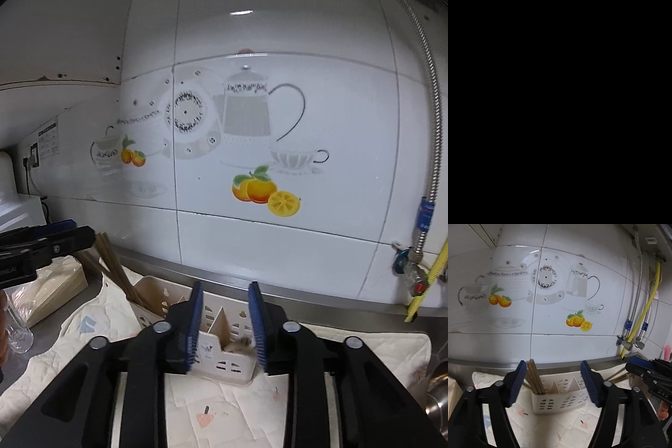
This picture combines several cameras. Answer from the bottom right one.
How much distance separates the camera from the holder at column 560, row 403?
250 mm.

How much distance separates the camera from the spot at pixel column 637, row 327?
403 mm.

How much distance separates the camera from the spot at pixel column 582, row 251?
234 mm.

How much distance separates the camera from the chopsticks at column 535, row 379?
178 mm.

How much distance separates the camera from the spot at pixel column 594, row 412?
296 mm.

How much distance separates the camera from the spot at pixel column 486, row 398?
58 mm.

